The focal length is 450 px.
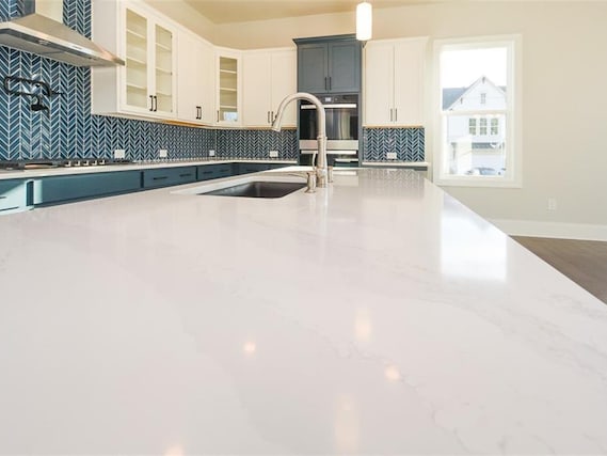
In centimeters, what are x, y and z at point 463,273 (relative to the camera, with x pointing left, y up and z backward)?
(-20, -6, -56)

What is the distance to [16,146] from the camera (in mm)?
3183

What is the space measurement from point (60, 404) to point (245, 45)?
6289 millimetres

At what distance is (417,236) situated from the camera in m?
0.80

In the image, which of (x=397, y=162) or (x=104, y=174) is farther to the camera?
(x=397, y=162)

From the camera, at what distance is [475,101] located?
5.43m

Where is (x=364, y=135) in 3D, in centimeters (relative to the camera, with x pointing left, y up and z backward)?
(-73, 111, -542)

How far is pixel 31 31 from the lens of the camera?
2701 millimetres

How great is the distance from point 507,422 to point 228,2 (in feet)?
19.1

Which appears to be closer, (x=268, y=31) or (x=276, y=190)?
(x=276, y=190)

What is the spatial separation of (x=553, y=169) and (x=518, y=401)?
569 cm

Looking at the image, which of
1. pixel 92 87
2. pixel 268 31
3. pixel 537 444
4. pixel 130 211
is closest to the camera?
pixel 537 444

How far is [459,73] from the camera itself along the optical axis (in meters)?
5.43

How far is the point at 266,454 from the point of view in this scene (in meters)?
0.24

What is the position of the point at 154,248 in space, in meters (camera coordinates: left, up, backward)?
(0.23, -0.03, -0.68)

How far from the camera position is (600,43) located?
16.2 ft

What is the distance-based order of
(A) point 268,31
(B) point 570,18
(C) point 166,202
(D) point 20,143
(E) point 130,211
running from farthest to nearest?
(A) point 268,31 > (B) point 570,18 > (D) point 20,143 > (C) point 166,202 > (E) point 130,211

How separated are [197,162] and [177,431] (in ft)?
15.2

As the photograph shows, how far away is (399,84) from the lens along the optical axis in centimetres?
507

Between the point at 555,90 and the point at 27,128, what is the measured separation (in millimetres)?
5239

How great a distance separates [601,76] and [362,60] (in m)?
2.61

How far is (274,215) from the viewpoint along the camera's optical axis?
1022 millimetres

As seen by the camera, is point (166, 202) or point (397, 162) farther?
point (397, 162)
